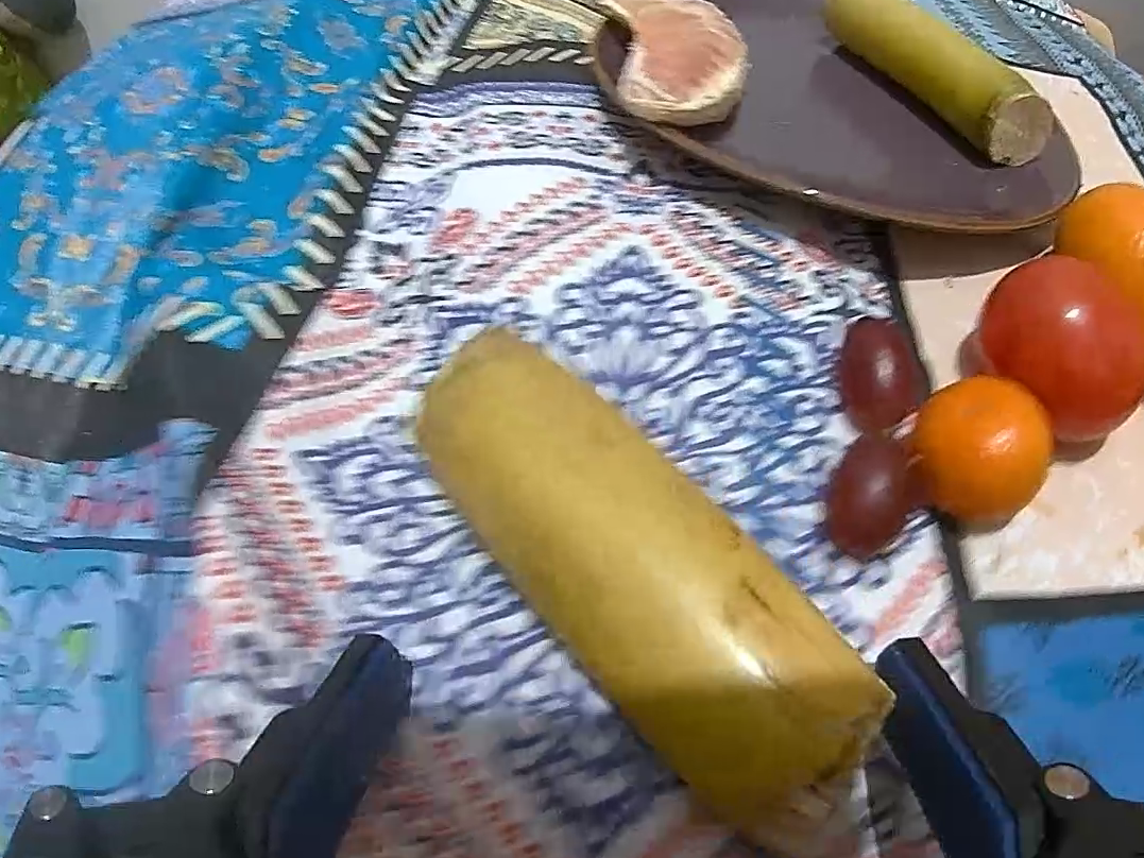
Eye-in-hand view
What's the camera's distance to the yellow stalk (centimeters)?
approximately 10.2 cm

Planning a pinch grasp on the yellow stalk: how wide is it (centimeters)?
approximately 3.7 cm

